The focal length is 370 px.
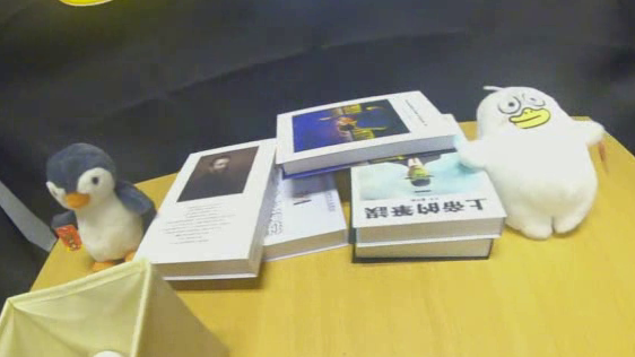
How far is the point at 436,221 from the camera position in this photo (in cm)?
37.8

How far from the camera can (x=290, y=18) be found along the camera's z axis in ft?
2.173

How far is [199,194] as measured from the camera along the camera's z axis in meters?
0.532

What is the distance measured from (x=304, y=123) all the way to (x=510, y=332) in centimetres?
44.0

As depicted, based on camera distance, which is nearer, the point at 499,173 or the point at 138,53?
the point at 499,173

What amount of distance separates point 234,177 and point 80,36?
20.93 inches

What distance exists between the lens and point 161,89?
2.427 ft

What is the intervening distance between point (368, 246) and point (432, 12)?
1.776 ft

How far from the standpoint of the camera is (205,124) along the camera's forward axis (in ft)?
2.625

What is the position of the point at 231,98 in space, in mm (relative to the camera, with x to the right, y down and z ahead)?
(-175, -202, 767)

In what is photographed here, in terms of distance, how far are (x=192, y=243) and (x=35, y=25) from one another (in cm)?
70.7

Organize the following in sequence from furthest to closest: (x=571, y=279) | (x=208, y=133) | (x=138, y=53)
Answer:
(x=208, y=133)
(x=138, y=53)
(x=571, y=279)

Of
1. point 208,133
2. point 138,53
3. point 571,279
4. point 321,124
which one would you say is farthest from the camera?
point 208,133

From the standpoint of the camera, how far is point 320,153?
1.611ft

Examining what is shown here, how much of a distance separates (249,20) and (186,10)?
0.406 feet

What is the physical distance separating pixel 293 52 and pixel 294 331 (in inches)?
23.25

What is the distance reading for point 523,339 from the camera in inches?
11.88

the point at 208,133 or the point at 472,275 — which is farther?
the point at 208,133

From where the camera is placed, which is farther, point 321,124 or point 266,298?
point 321,124

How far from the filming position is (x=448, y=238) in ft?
1.291

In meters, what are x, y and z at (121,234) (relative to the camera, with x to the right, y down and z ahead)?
(-0.293, 0.085, 0.496)

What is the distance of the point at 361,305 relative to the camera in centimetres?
38.4

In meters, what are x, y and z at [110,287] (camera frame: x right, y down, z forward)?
(-0.184, 0.104, 0.279)
